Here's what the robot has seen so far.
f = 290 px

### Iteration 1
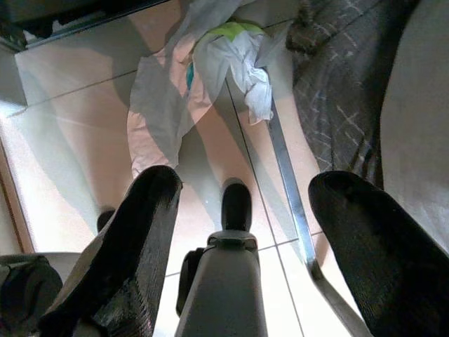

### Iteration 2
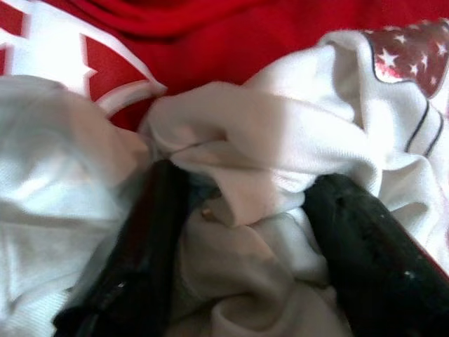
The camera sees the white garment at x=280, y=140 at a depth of 7.2 cm.
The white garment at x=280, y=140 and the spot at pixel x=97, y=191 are 5.3 cm apart.
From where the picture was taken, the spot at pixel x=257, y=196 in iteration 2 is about 7.3 cm away.
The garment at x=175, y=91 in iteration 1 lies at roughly 62.1 cm from the camera.
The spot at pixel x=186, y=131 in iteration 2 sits 8.4 cm from the camera.
